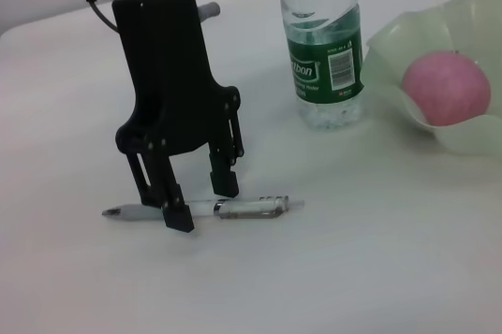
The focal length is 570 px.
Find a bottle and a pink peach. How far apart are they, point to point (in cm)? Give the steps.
Bottle: at (319, 36), depth: about 42.5 cm
Pink peach: at (446, 89), depth: about 41.5 cm
Gap across the image: about 10.1 cm
Depth gap = 42.5 - 41.5 = 1.0 cm
Total distance = sqrt(gap across the image^2 + depth gap^2) = sqrt(10.1^2 + 1.0^2) = 10.1 cm
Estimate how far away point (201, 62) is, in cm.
34.5
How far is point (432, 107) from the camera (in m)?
0.421
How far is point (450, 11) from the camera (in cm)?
51.4
